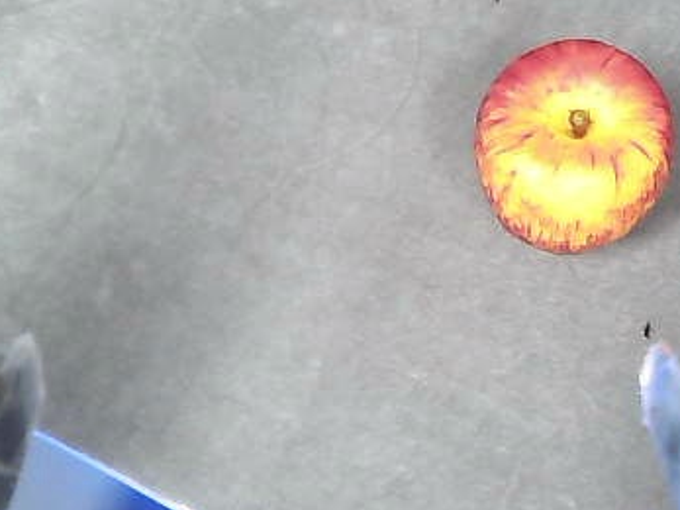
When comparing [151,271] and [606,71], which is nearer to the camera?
[606,71]

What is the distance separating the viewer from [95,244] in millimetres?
406

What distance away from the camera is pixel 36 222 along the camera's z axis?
0.418m

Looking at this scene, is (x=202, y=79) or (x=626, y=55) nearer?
(x=626, y=55)

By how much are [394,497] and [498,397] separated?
0.174 ft

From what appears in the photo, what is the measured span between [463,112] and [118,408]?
0.192 metres

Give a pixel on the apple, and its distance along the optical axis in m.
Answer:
(573,142), 0.295 m

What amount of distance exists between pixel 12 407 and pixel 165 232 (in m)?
0.282

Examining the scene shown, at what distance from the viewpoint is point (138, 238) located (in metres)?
0.401

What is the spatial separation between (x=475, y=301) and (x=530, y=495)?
7.5 cm

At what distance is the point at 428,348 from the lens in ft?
1.143

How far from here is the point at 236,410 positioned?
1.182 feet

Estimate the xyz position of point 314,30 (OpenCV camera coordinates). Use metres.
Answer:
(-0.012, -0.107, 0.416)

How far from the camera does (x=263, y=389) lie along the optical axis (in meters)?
0.360

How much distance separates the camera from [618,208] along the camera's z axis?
0.297 metres

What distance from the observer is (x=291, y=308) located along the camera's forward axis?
0.369 metres

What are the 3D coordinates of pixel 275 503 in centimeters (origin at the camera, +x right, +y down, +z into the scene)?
(-2.4, 9.4, 34.3)

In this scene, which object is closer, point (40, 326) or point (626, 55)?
point (626, 55)
